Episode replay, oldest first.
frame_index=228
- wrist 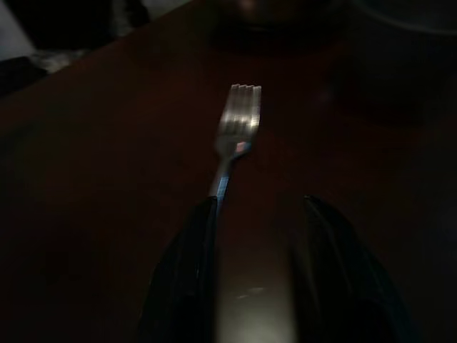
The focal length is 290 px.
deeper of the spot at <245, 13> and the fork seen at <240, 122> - The spot at <245, 13>.
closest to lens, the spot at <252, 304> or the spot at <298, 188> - The spot at <252, 304>.
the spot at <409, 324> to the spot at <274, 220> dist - 75 millimetres.
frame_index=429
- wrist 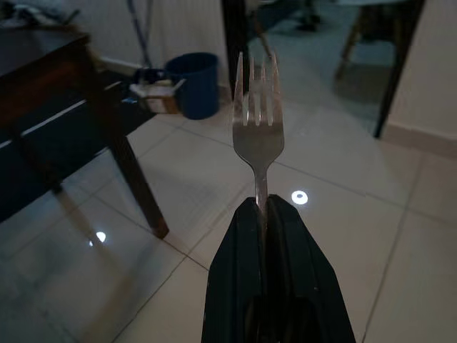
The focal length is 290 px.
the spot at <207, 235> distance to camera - 978 millimetres.
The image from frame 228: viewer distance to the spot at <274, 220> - 138 millimetres.
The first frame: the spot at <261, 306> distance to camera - 115 millimetres.
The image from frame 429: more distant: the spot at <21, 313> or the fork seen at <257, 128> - The spot at <21, 313>.
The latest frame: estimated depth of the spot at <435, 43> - 912 millimetres.
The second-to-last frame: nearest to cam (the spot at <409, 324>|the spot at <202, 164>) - The spot at <409, 324>.
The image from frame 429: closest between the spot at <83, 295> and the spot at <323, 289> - The spot at <323, 289>.
